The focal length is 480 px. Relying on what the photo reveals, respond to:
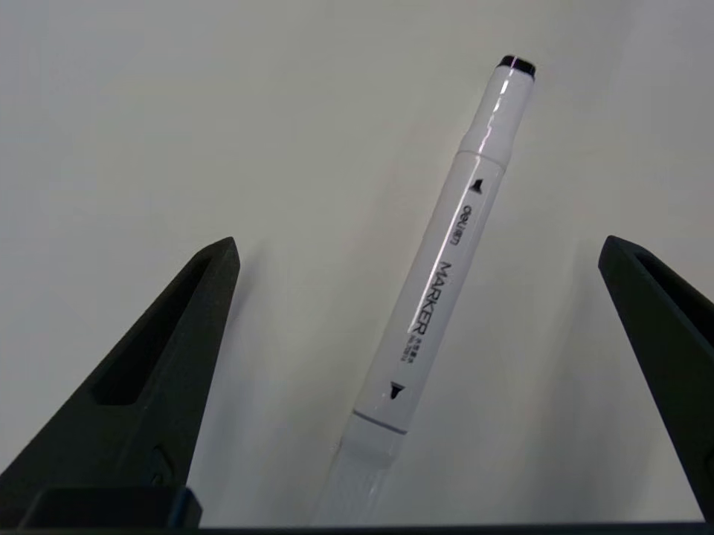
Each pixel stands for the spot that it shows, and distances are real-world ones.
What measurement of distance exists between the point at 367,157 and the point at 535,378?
8.9cm

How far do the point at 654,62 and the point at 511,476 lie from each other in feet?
0.493

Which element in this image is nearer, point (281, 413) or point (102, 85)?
point (281, 413)

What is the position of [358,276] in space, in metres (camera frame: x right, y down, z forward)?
(0.001, 0.003, 0.152)

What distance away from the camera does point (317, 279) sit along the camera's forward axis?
15.2 centimetres

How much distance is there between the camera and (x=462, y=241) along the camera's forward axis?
0.137 m

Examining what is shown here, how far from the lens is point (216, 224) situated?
15.7 cm

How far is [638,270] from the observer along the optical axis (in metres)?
0.100

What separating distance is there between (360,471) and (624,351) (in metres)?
0.090

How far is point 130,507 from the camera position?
5.8 centimetres

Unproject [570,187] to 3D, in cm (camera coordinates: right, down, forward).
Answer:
(7.2, -2.7, 15.6)

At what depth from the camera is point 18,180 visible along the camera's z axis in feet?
0.528

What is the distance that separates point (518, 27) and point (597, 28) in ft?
0.095

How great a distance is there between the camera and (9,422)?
0.147 m

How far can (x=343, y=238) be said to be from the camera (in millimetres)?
155

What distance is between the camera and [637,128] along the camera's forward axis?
0.522 feet

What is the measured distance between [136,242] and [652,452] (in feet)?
0.569

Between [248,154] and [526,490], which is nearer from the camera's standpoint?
[526,490]

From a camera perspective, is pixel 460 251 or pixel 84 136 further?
pixel 84 136

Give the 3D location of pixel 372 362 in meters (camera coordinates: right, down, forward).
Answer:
(0.005, 0.027, 0.138)

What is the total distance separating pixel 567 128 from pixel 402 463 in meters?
0.122
